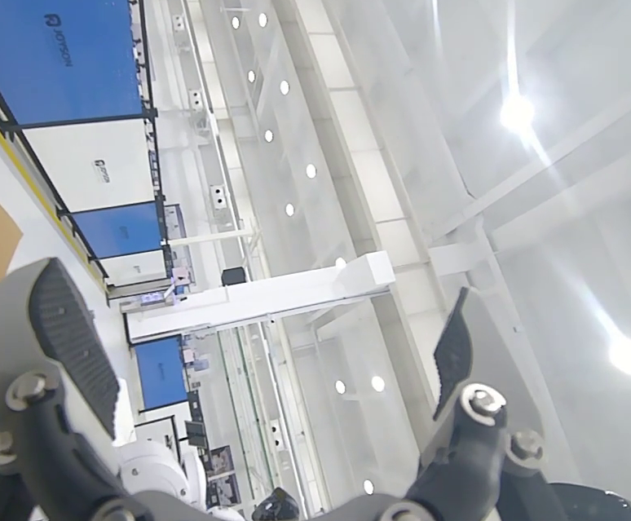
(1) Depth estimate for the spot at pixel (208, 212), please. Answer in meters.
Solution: 7.29 meters.
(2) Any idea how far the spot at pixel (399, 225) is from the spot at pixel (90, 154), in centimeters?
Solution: 408 centimeters.
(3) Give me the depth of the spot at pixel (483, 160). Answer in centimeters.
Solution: 478 centimeters.
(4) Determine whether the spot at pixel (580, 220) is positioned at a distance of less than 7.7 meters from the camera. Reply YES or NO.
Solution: YES.
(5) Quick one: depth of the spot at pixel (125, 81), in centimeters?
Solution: 247 centimeters.
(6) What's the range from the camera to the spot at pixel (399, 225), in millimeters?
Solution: 5713 millimeters.
